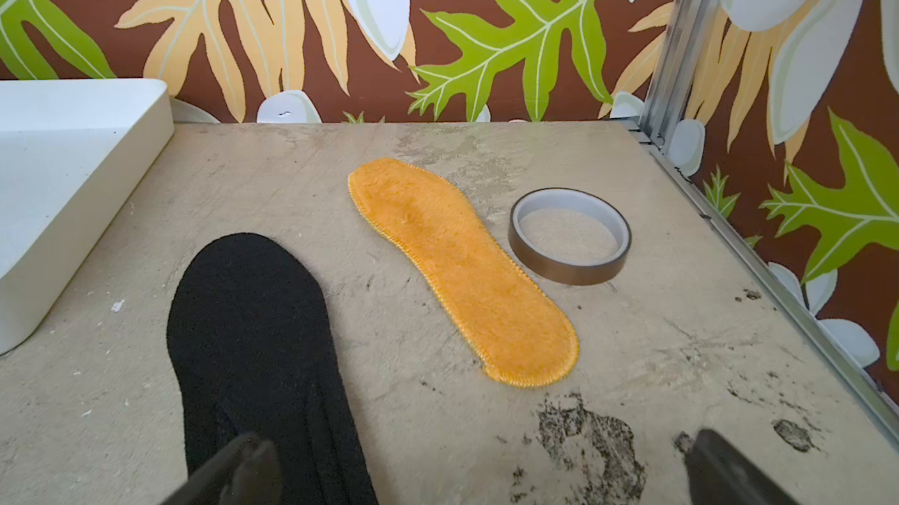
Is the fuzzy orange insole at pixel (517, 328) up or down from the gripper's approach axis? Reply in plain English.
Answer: Shift down.
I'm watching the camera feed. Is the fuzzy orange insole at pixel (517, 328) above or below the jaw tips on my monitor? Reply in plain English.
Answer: The fuzzy orange insole at pixel (517, 328) appears above the jaw tips in the picture.
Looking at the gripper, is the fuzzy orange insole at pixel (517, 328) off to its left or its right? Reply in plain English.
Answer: right
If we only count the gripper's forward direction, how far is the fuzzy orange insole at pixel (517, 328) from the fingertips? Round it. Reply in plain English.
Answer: Something like 13 centimetres.
